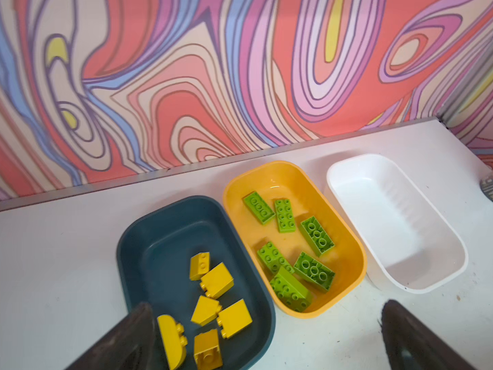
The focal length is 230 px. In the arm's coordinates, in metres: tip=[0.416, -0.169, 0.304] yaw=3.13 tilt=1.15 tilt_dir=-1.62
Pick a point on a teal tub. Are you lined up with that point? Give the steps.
Teal tub: at (154, 241)
Going straight down, the gripper lands at: (245, 363)
Error right in the picture ≈ -0.162 m
Error up in the picture ≈ 0.163 m
Picture right, in the arm's axes = (cos(yaw), sin(yaw)) = (cos(3.13), sin(3.13)) = (-1.000, 0.012)
Picture up, in the arm's axes = (-sin(yaw), cos(yaw)) = (-0.012, -1.000)
Move = error right × picture right + error up × picture up = -0.162 × (-1.000, 0.012) + 0.163 × (-0.012, -1.000) = (0.160, -0.165) m
Goal = tip + move = (0.416, -0.169) + (0.160, -0.165) = (0.576, -0.334) m
Distance to move = √(0.160² + (-0.165)²) = 0.230 m
Lined up (within 0.02 m)? 0.230 ≥ 0.02, so no
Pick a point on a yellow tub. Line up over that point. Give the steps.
Yellow tub: at (288, 171)
Going straight down, the gripper lands at: (245, 363)
Error right in the picture ≈ 0.074 m
Error up in the picture ≈ 0.290 m
Picture right, in the arm's axes = (cos(yaw), sin(yaw)) = (cos(3.13), sin(3.13)) = (-1.000, 0.012)
Picture up, in the arm's axes = (-sin(yaw), cos(yaw)) = (-0.012, -1.000)
Move = error right × picture right + error up × picture up = 0.074 × (-1.000, 0.012) + 0.290 × (-0.012, -1.000) = (-0.077, -0.289) m
Goal = tip + move = (0.416, -0.169) + (-0.077, -0.289) = (0.339, -0.458) m
Distance to move = √((-0.077)² + (-0.289)²) = 0.299 m
Lined up before the move (within 0.02 m)? 0.299 ≥ 0.02, so no
